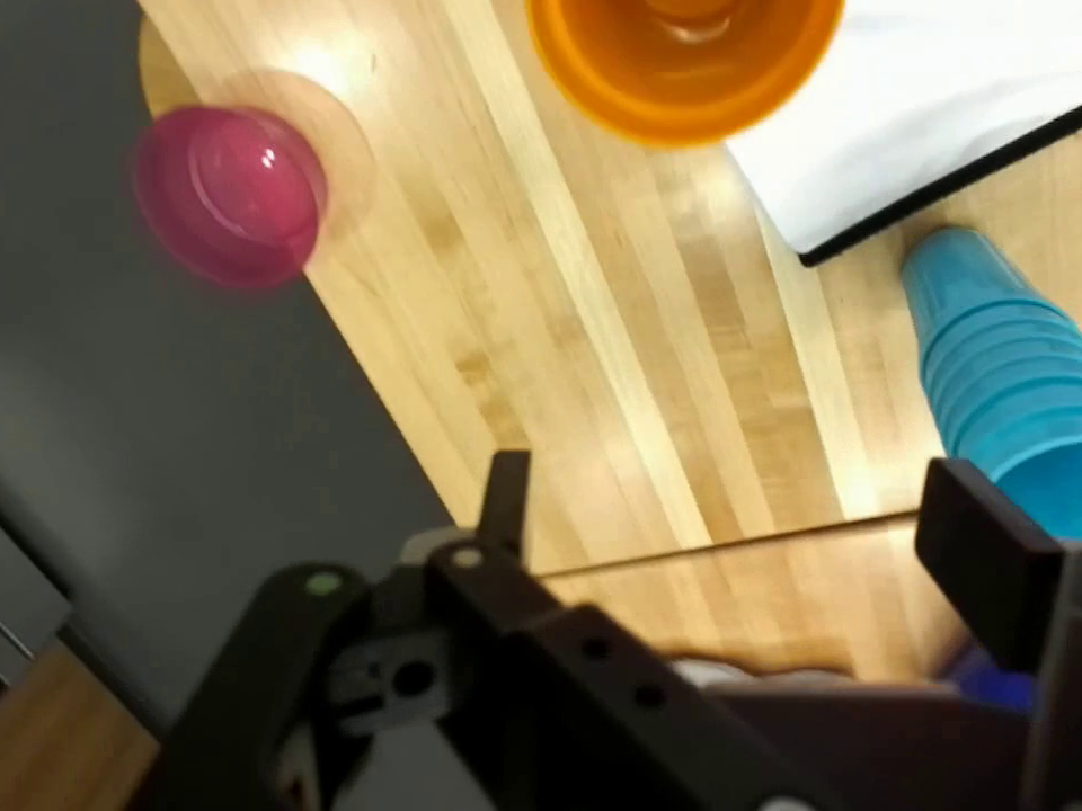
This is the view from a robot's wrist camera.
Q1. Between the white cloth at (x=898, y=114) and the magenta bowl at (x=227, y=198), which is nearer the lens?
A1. The white cloth

